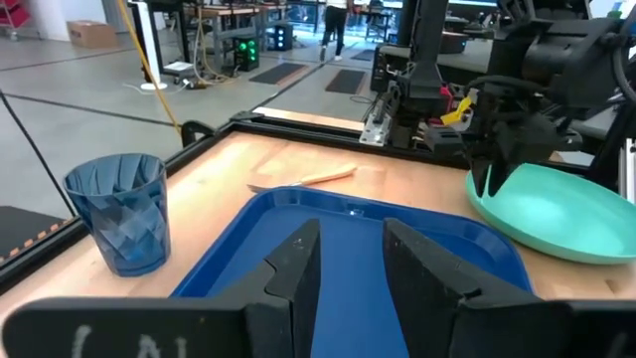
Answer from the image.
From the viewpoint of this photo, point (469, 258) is 40.9 centimeters away.
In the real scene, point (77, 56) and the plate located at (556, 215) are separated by 654.7 centimeters, point to point.
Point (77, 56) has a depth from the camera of 504.9 centimeters.
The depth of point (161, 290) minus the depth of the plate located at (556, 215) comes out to -16.8 centimeters.
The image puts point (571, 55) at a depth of 28.0 centimeters.
